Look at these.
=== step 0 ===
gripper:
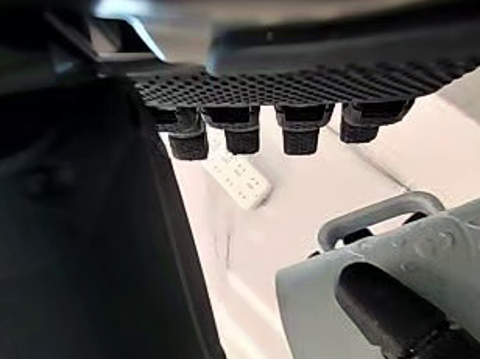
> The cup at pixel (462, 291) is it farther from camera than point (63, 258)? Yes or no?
Yes.
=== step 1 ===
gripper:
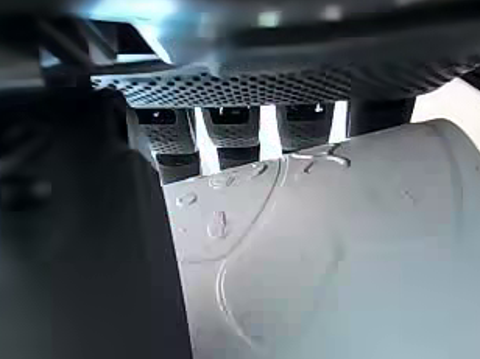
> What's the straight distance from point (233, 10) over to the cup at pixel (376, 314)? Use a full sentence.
The straight-line distance between point (233, 10) and the cup at pixel (376, 314) is 0.057 m.
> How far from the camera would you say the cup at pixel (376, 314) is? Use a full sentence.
The cup at pixel (376, 314) sits 0.082 m from the camera.
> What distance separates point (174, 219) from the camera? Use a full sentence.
Along the camera's viewing axis, point (174, 219) is 0.099 m out.
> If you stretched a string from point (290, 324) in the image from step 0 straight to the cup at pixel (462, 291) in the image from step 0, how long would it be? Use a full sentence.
Measured in 3D, the distance from point (290, 324) in the image from step 0 to the cup at pixel (462, 291) in the image from step 0 is 0.059 m.
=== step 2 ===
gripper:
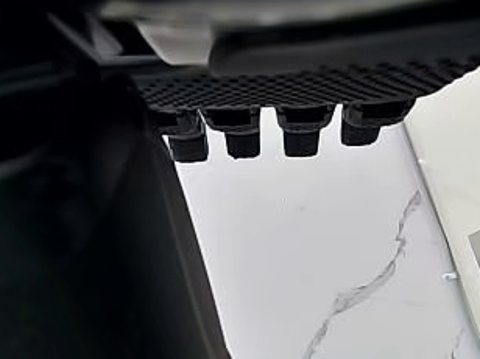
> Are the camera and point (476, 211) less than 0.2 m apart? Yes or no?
No.
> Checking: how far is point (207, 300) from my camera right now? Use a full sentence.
Point (207, 300) lies at roughly 0.071 m from the camera.
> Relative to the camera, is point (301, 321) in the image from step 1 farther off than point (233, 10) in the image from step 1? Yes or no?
Yes.
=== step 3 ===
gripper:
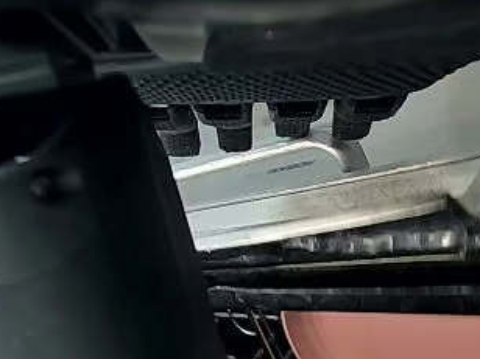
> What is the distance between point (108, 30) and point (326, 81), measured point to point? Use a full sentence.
Between point (108, 30) and point (326, 81), the distance is 0.046 m.
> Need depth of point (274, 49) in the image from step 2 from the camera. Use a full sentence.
Point (274, 49) in the image from step 2 sits 0.060 m from the camera.
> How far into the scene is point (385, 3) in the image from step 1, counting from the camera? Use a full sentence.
The photo places point (385, 3) in the image from step 1 at a depth of 0.053 m.
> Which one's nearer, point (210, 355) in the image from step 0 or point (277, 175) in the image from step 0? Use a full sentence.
Between point (210, 355) in the image from step 0 and point (277, 175) in the image from step 0, the one that comes first in depth is point (210, 355) in the image from step 0.
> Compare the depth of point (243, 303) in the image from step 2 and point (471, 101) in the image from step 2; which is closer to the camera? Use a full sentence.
Of point (243, 303) in the image from step 2 and point (471, 101) in the image from step 2, the lower depth value goes to point (471, 101) in the image from step 2.
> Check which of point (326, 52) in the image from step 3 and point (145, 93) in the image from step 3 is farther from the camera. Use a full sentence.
Comparing how far point (326, 52) in the image from step 3 and point (145, 93) in the image from step 3 are from the camera, the farther is point (145, 93) in the image from step 3.
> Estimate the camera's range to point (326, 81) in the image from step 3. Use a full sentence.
Point (326, 81) in the image from step 3 sits 0.090 m from the camera.
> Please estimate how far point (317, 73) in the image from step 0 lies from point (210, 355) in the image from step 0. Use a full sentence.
Measured point to point, point (317, 73) in the image from step 0 and point (210, 355) in the image from step 0 are 0.047 m apart.
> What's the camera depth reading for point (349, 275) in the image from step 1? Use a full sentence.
The camera depth at point (349, 275) in the image from step 1 is 0.085 m.
